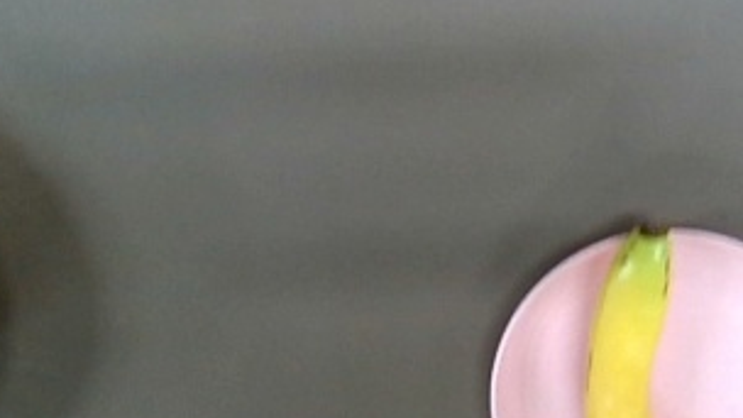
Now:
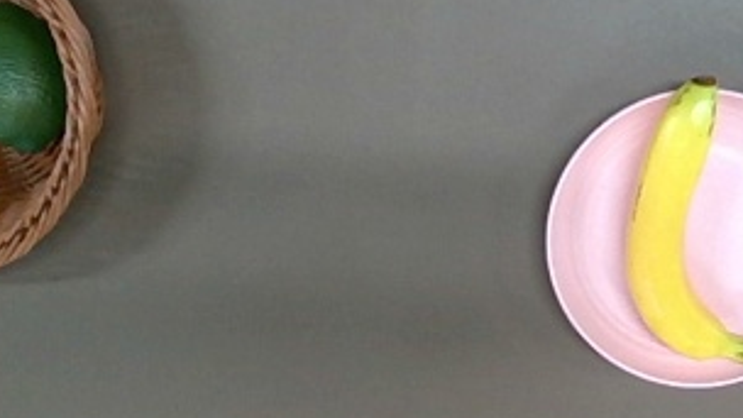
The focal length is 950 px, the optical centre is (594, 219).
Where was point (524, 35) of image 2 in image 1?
[443, 176]
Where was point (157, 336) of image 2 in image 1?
out of view
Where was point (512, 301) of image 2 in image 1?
out of view
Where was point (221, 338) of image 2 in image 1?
out of view
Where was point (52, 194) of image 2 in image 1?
out of view
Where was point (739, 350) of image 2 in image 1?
out of view
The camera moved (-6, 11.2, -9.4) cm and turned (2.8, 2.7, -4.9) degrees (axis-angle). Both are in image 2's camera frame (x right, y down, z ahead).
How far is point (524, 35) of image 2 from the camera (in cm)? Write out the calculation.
Match in image 1: (443, 176)
Lens distortion: small
Without the rotation = (443, 176) rotated by (-2.8, -2.7, 4.9) degrees = (399, 207)
Shift in y = 207 - 35 = 172 px
Pixels from centre = 207 - 219 = -12 px
Depth = (focal length * move down - pixels from centre * move ahead) / shift = (950 * 11.2 - (-12) * (-9.4)) / 172 = (10640 - 112.8) / 172 = 10527.2 / 172 = 61.2 cm
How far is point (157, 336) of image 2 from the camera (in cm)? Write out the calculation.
Match in image 1: out of view, so can't triangulate
Depth: about 64.9 cm
